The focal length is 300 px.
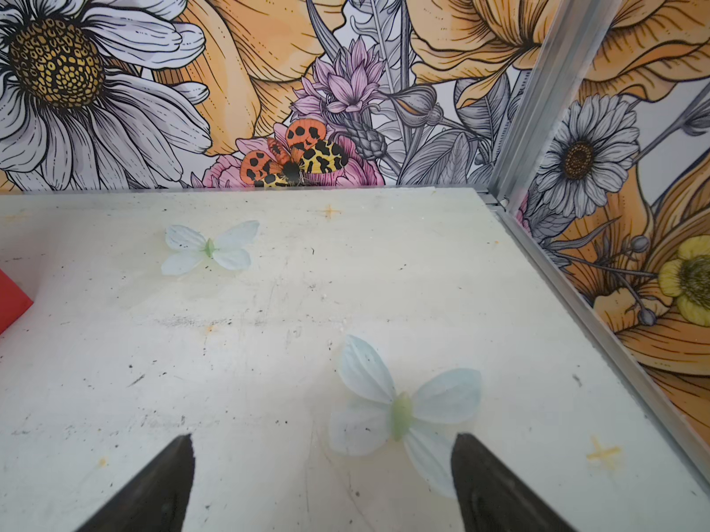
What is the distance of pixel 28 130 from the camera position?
343 millimetres

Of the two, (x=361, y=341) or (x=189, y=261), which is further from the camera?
(x=189, y=261)

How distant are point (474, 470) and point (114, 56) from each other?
0.47m

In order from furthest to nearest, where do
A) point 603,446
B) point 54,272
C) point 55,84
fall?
point 55,84 → point 54,272 → point 603,446

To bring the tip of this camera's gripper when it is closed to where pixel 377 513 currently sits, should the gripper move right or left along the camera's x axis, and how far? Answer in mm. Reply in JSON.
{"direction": "right", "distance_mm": 23}

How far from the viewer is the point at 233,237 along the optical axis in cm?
31.9

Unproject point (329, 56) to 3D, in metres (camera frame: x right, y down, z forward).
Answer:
(-0.032, -0.223, 0.352)

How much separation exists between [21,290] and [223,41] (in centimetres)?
30.3

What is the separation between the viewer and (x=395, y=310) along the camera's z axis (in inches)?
10.42

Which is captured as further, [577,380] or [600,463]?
[577,380]

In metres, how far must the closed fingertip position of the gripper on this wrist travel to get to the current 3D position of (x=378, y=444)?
0.11

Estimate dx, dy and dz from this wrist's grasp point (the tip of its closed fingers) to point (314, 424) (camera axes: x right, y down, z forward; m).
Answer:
(-0.016, 0.042, 0.098)

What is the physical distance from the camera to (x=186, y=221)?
33.4cm

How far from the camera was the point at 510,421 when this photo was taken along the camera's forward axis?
0.20 m

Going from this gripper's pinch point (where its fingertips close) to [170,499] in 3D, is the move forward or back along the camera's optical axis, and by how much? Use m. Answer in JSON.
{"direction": "back", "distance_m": 0.021}

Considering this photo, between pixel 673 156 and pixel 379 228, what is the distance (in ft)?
0.83

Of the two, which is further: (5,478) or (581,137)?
(581,137)

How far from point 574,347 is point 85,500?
1.136 ft

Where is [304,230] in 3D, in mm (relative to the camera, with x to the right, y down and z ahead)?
(-60, -36, 338)

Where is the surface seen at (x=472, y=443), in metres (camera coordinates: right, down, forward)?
(0.033, 0.048, 0.087)

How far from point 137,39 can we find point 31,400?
34.3cm

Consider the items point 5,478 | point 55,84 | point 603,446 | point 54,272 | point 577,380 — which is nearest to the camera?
point 5,478

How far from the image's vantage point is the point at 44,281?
251mm

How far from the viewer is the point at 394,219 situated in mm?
366

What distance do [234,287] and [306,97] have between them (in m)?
0.24

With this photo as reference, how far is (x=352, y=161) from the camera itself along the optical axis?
1.433 feet

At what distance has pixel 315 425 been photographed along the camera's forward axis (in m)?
0.19
